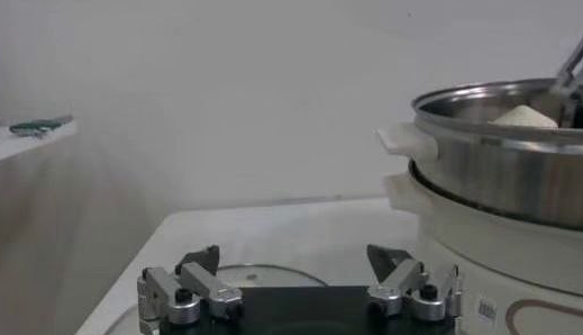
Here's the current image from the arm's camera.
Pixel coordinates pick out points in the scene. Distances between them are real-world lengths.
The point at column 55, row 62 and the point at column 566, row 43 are eight hundred ninety-seven millimetres apart.
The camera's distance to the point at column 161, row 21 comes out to six hundred thirty-four millimetres.
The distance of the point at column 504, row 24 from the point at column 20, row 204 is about nine hundred eighty-seven millimetres.
